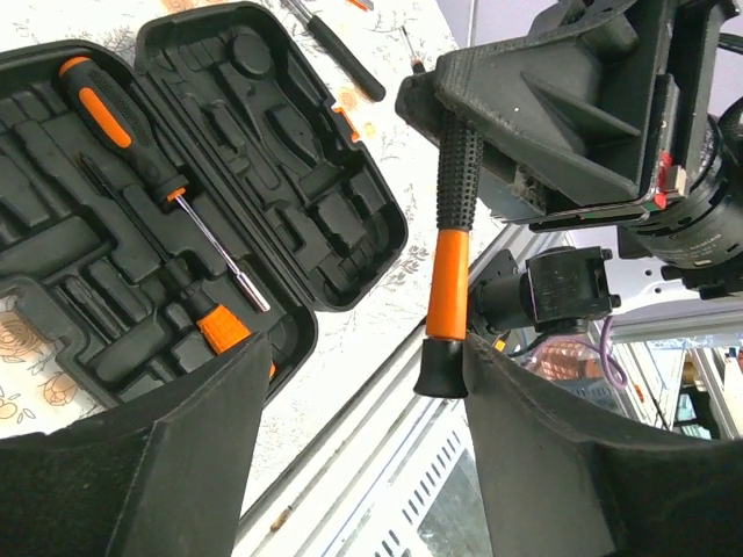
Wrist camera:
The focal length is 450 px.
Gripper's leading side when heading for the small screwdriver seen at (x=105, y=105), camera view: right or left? Left
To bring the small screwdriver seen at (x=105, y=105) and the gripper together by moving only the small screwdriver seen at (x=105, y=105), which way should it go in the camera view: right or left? Right
